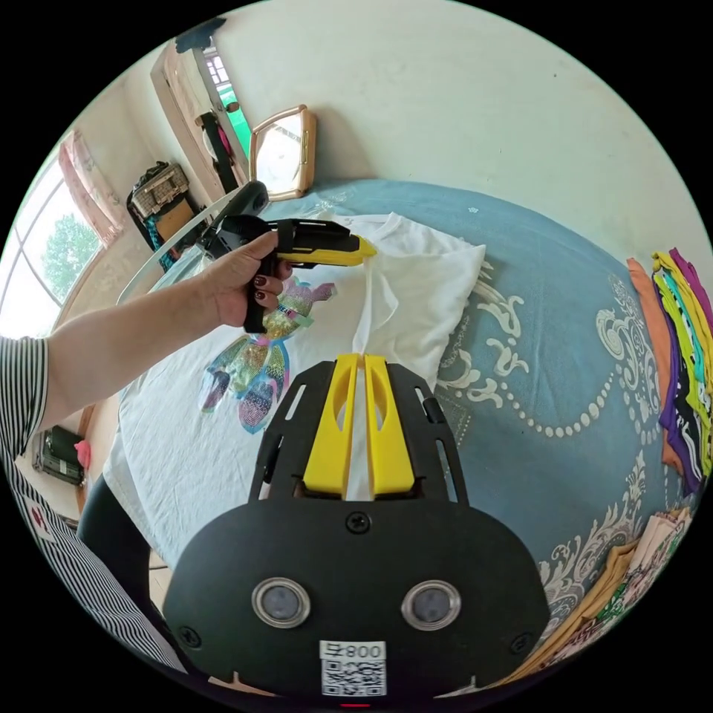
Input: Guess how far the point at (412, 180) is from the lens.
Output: Depth: 48.6 cm.
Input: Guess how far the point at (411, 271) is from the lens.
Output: Depth: 28.8 cm.
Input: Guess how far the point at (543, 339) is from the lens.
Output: Depth: 20.3 cm.
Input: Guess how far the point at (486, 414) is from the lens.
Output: Depth: 18.5 cm.
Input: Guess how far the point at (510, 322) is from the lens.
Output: Depth: 22.4 cm.
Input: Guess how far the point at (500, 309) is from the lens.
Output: Depth: 23.6 cm.
